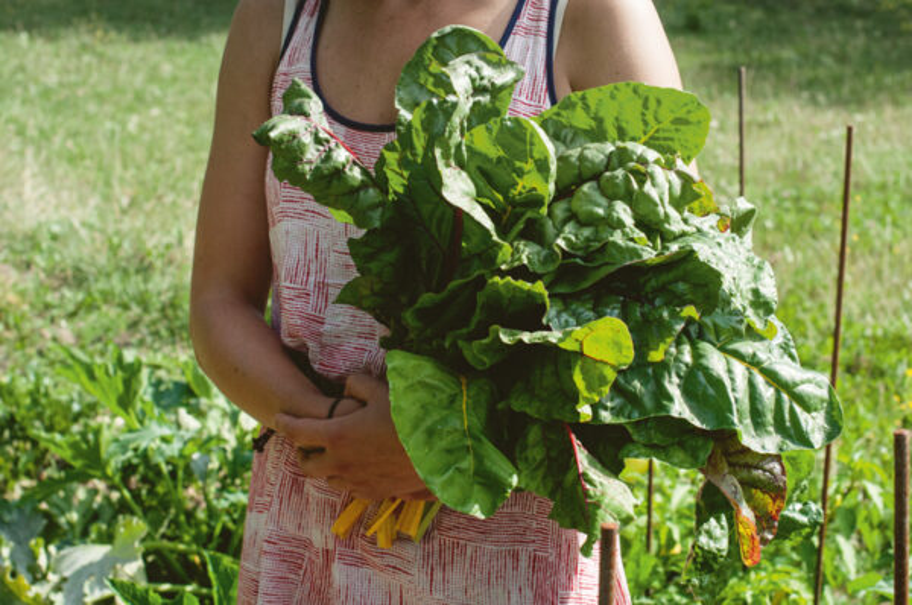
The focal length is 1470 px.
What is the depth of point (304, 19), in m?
1.471
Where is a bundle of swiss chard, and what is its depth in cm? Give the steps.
Location: (561, 292)
Edge pixels: (297, 82), (785, 497)
Span in the image = √((785 - 297)² + (497 - 82)²) = 641 px
Actual span ≈ 50.6 cm
Depth = focal length × actual span / span in the image = 1470 × 50.6 / 641 = 116.0 cm
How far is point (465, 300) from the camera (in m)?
1.184
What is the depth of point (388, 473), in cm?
130.0
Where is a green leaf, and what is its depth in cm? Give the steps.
Location: (731, 392)
Edge pixels: (616, 380), (841, 411)
Span in the image = √((841 - 616)² + (411 - 380)²) = 227 px
Actual span ≈ 17.8 cm
Depth = focal length × actual span / span in the image = 1470 × 17.8 / 227 = 115.3 cm
